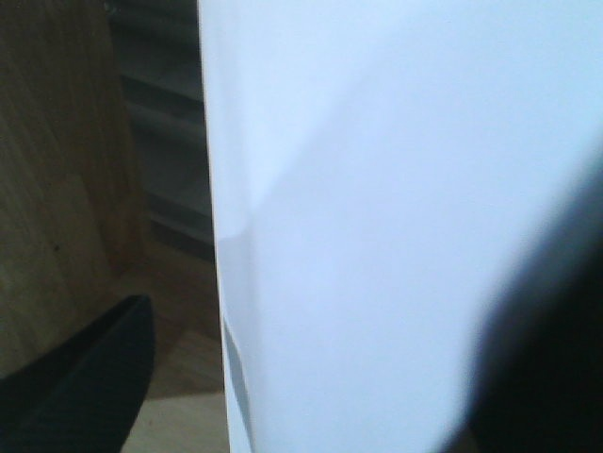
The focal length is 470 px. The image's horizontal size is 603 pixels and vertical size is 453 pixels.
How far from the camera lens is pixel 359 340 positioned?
3.99 inches

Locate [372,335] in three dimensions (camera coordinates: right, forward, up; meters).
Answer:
(0.015, 0.098, -0.026)

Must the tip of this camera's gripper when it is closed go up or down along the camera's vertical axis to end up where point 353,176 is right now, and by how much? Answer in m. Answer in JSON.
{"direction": "up", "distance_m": 0.036}

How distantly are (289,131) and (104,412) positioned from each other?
5.9cm

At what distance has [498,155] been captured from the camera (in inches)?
2.71

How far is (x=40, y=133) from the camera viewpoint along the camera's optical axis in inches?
17.88

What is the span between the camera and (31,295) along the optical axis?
50.9 cm

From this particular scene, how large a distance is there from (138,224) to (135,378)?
591 mm

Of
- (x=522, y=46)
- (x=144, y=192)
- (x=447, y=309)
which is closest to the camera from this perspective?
(x=522, y=46)

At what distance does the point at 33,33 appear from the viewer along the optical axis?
0.416m

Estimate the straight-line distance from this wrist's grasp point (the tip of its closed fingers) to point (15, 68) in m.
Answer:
0.410

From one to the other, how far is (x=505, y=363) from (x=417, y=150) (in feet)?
0.138

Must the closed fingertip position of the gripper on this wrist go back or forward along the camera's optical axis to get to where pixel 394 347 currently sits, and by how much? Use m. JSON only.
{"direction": "back", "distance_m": 0.023}

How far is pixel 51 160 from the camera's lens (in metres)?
0.477

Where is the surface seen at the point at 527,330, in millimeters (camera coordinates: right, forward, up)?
(49, 101, -26)

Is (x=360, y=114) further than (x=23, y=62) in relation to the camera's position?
No

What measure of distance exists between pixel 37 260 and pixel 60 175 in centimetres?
9.4

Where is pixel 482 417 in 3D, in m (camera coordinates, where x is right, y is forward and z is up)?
(0.035, 0.090, -0.040)

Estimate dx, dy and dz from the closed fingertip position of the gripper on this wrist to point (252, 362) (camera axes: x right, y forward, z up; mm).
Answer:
(-13, 9, -12)

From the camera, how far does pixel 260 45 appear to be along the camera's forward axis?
82 mm

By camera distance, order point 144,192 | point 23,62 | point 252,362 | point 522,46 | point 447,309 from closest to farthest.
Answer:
point 522,46 < point 447,309 < point 252,362 < point 23,62 < point 144,192

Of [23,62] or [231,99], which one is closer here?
[231,99]

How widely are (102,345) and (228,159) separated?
4.4 centimetres

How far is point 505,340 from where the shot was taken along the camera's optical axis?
10.8cm

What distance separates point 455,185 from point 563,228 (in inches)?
0.79

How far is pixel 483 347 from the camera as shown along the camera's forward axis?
0.109m

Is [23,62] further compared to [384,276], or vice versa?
[23,62]
